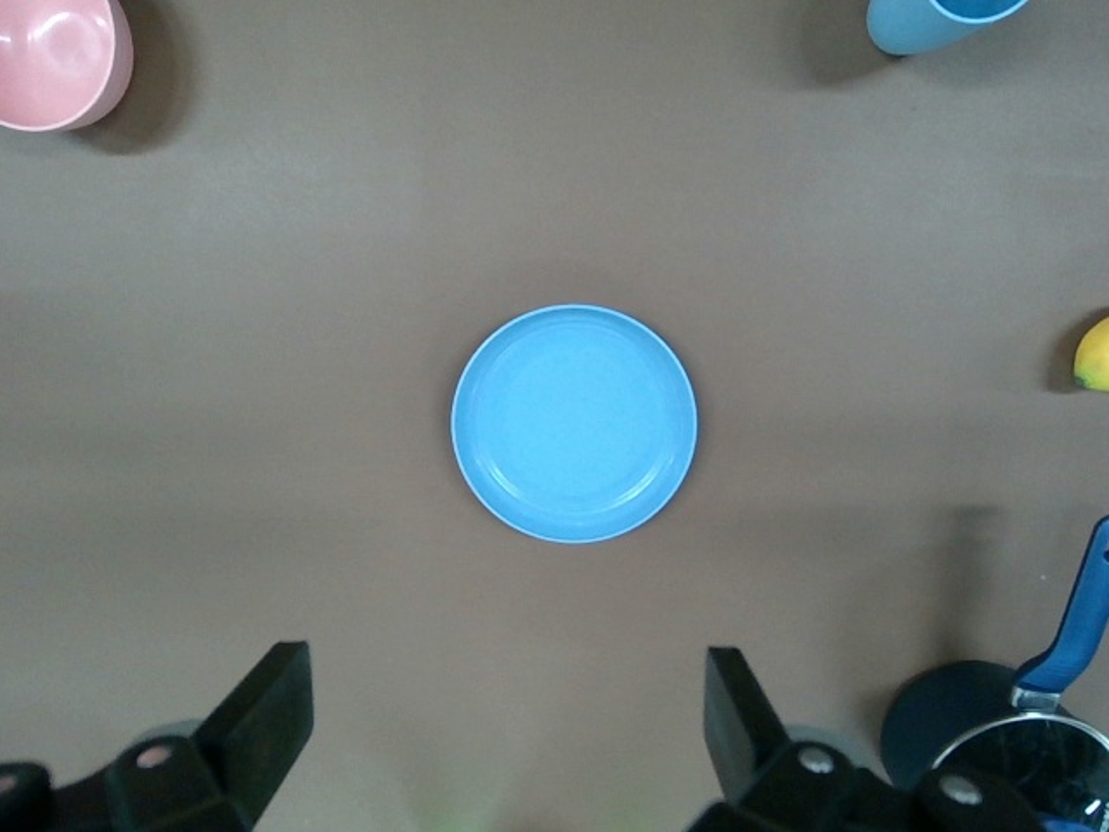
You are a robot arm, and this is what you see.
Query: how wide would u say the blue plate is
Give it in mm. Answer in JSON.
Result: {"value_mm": 199}
